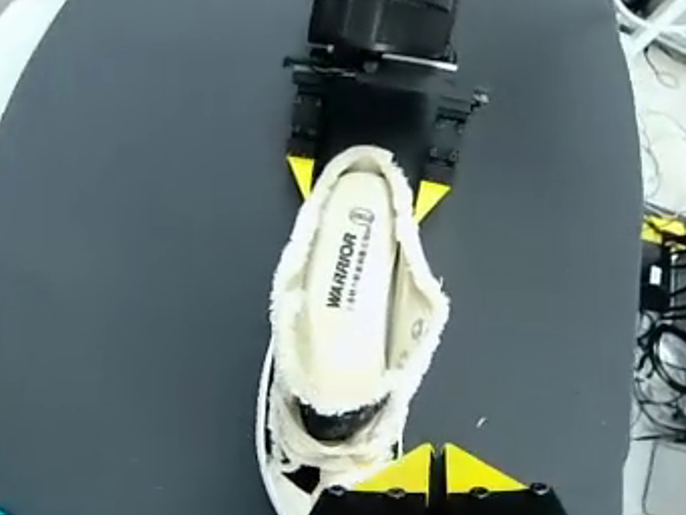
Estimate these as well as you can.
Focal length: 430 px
In this image, the point at (234, 47) is behind the point at (220, 445) by roughly 72 millimetres.
In this image, the point at (662, 264) is behind the point at (560, 365) by roughly 654 millimetres.
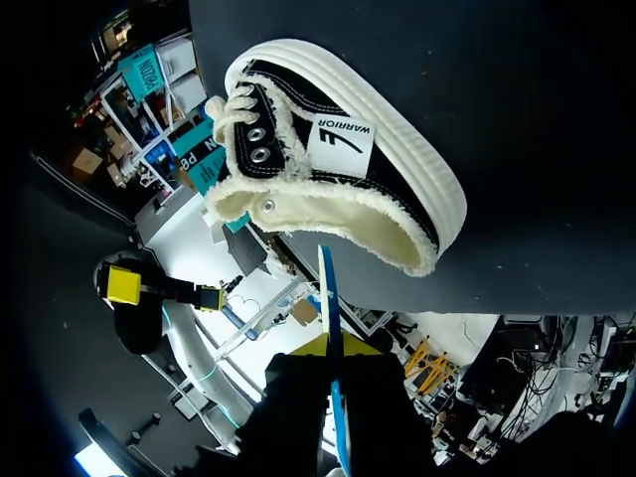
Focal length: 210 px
In this image, the point at (243, 367) is behind the point at (441, 95) by roughly 2533 millimetres.
In this image, the point at (429, 332) is behind the point at (407, 304) by roughly 2108 millimetres.
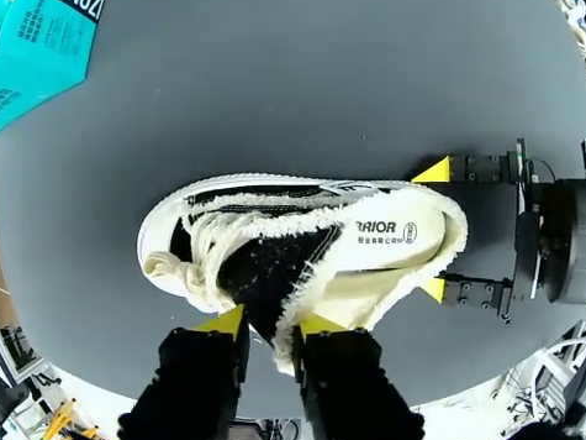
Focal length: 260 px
In this image, the point at (269, 406) is behind the point at (160, 94) by roughly 43 millimetres.
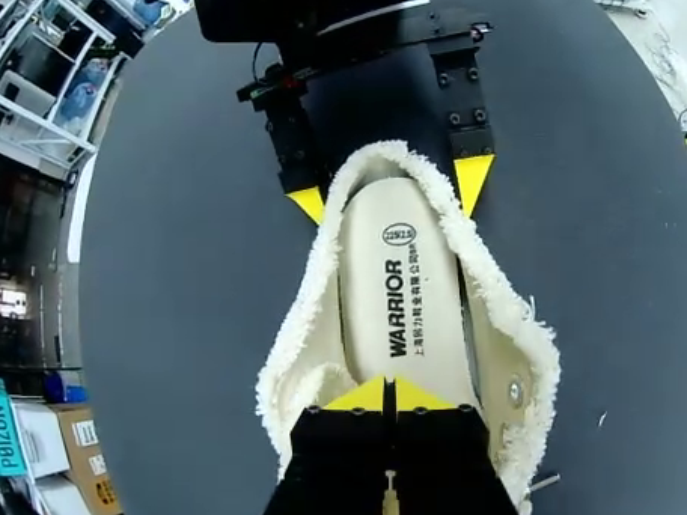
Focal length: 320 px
In this image, the point at (353, 86) is behind the point at (601, 312) by roughly 85 millimetres.
